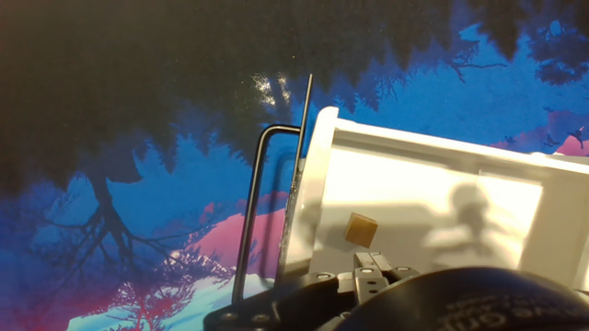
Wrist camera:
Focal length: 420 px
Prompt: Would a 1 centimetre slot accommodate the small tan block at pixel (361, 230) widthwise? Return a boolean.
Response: False

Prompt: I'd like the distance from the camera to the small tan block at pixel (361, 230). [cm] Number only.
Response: 31.4

